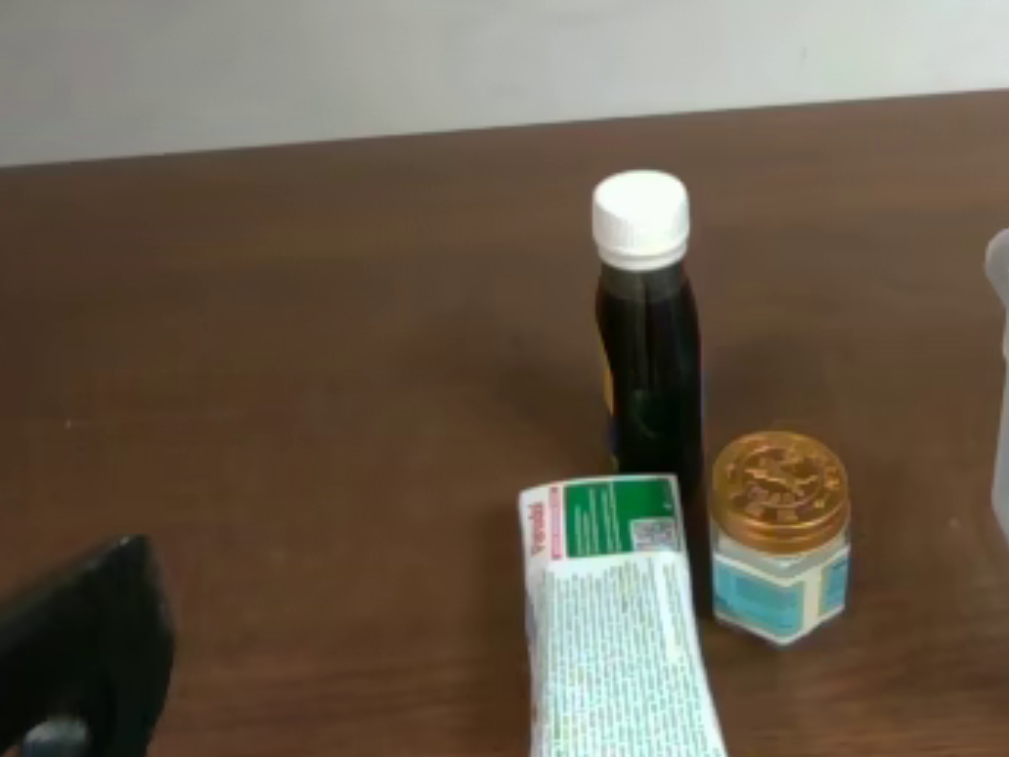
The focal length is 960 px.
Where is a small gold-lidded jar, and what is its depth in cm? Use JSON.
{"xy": [781, 479], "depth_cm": 27.1}
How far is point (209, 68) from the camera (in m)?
0.597
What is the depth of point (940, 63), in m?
0.624
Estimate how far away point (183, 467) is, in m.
0.363
